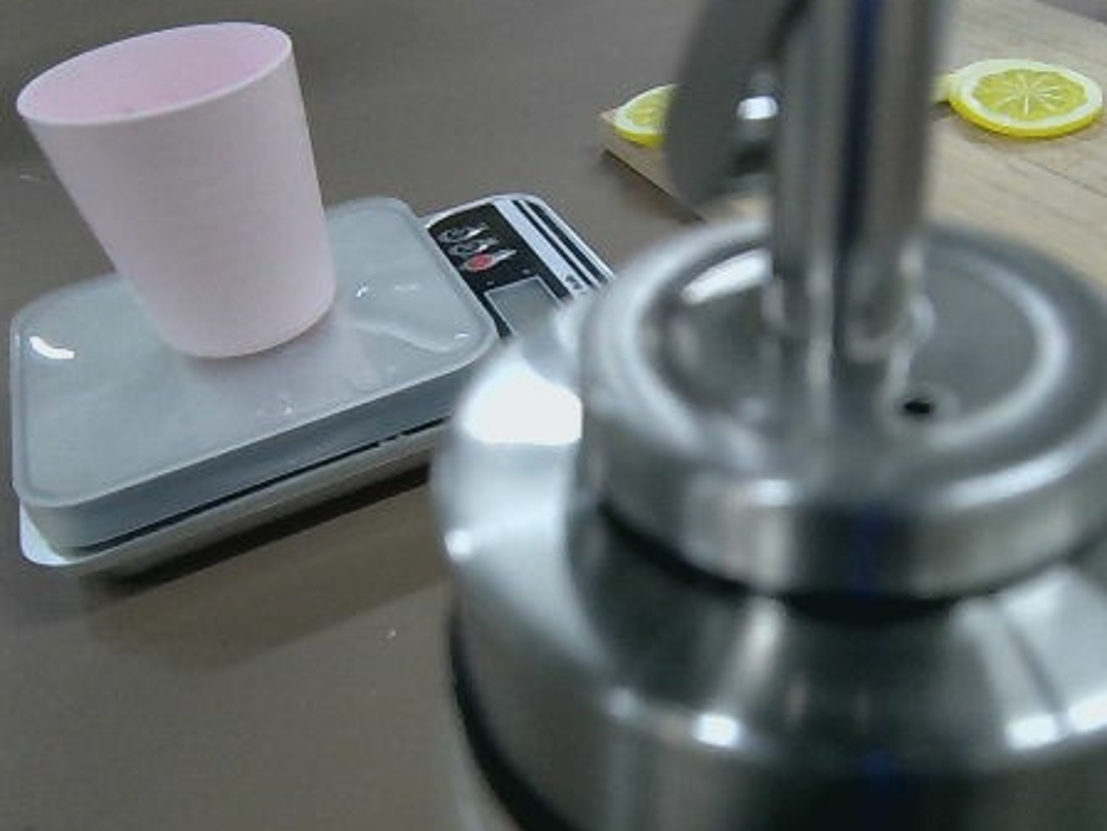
What does the cup at (174, 132) measure across in cm? No need to be exact.
7
I'm wondering how far the cup at (174, 132) is from the scale at (151, 451). Give it in cm. No need to be exact.
9
How long is the cup at (174, 132) from one end to the other in cm? No need to be exact.
10
How far away from the viewer does the cup at (174, 132) sit in cm? No need to be exact.
30
